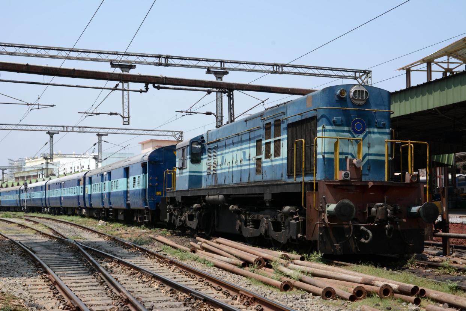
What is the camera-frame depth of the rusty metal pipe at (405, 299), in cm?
657.0
